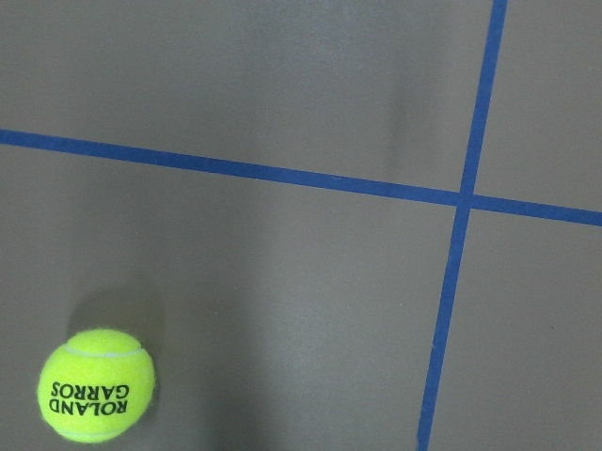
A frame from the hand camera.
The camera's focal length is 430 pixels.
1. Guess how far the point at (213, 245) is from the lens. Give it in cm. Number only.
31.0
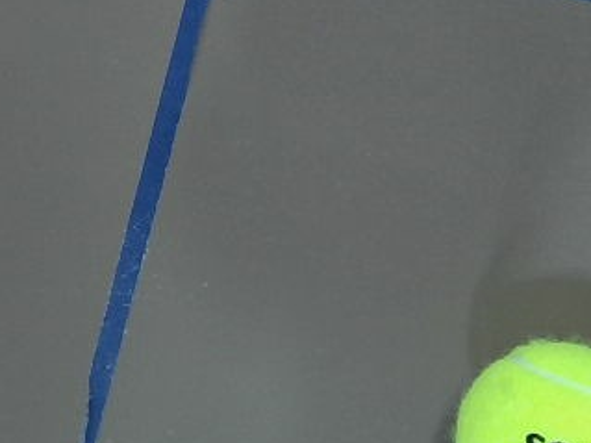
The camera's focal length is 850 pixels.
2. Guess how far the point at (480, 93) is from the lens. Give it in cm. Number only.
30.7
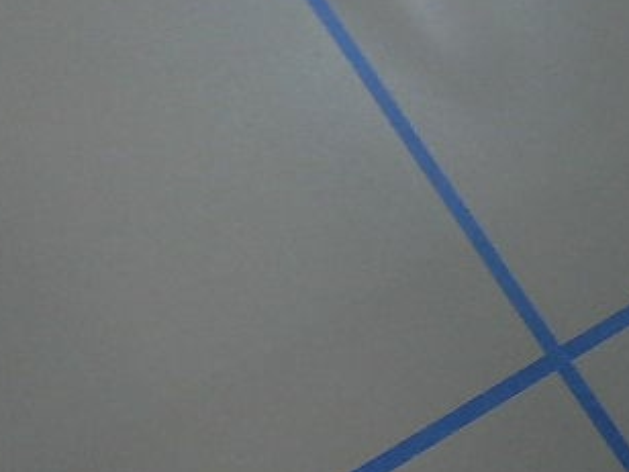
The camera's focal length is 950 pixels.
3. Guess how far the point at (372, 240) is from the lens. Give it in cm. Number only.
51.4
